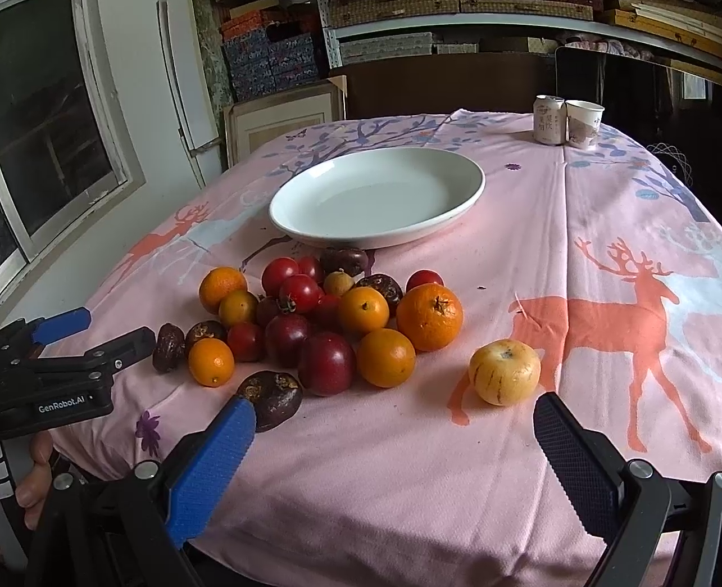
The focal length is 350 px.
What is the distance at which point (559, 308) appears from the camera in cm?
23.7

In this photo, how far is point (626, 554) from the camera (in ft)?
0.110

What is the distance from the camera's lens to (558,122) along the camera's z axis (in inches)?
19.58

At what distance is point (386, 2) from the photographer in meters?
1.021

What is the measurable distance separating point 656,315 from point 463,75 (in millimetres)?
1293

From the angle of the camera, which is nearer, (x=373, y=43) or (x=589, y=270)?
(x=589, y=270)

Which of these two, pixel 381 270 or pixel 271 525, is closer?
pixel 271 525

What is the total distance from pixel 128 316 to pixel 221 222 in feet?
0.668

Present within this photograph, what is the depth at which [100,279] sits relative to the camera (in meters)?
1.072

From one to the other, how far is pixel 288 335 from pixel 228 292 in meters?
0.097

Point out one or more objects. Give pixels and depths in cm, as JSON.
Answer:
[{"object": "can", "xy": [549, 119], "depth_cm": 50.0}, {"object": "plate", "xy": [377, 200], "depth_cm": 42.7}]

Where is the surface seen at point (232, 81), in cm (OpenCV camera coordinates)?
(-71.4, -112.5, 151.1)

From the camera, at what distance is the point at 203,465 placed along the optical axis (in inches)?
3.00

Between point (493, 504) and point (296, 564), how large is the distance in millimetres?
113

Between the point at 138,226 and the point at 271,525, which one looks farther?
the point at 138,226

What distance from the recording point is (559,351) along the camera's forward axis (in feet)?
0.678

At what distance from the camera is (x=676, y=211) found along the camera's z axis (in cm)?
29.5

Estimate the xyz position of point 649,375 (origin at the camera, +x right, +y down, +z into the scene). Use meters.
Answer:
(0.192, 0.056, 0.168)
